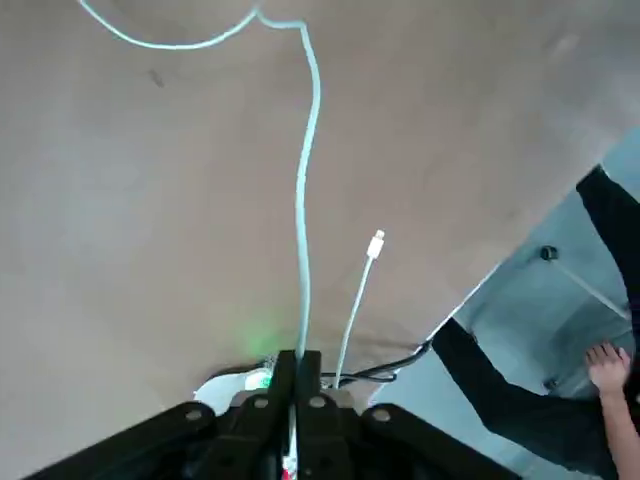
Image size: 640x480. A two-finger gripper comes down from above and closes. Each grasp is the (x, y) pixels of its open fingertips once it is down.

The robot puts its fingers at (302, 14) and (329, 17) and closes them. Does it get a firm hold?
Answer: No

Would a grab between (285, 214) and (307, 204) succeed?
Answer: Yes

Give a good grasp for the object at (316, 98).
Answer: [[306, 235], [310, 161]]

